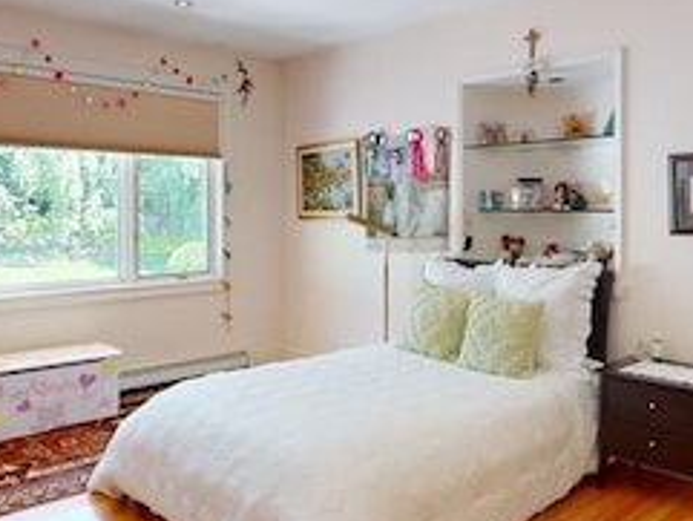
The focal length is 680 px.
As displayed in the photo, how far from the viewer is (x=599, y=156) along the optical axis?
3.75 metres

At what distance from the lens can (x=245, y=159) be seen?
524cm

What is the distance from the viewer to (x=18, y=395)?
3871 millimetres

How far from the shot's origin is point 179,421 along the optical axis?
2726 mm

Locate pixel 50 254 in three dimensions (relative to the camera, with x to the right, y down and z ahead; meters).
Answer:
(-1.87, -0.03, 4.50)

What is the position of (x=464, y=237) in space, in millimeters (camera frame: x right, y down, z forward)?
(748, -137, 4118)

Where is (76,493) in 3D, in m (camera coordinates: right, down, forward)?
(-1.20, 1.05, 3.13)

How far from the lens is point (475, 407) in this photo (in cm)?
266

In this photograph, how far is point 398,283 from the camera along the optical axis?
457 centimetres

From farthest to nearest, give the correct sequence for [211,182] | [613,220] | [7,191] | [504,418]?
[211,182] → [7,191] → [613,220] → [504,418]

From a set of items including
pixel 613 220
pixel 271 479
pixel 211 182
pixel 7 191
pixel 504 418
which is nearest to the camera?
pixel 271 479

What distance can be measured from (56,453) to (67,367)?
0.56 meters

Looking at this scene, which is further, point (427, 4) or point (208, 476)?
point (427, 4)

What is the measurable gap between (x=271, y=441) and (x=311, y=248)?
298 centimetres

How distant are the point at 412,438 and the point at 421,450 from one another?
0.06 metres

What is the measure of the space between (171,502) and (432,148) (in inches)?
102

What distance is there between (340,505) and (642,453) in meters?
1.54

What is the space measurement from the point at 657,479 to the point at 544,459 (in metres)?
0.77

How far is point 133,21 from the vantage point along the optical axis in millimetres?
4375

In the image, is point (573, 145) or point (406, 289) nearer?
point (573, 145)

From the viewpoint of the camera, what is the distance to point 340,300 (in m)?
5.00

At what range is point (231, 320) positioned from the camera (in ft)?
17.2

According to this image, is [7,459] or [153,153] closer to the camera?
[7,459]
